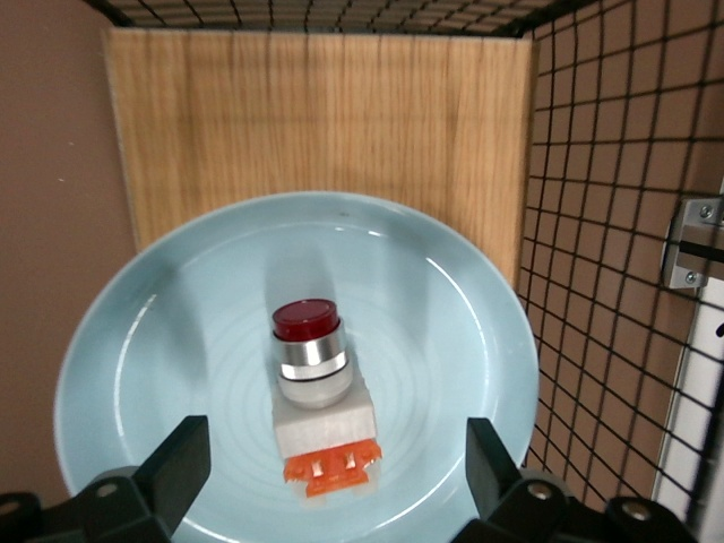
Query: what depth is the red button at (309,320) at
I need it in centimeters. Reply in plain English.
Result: The estimated depth of the red button at (309,320) from the camera is 16.2 cm.
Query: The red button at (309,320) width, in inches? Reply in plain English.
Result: The red button at (309,320) has a width of 0.9 in.
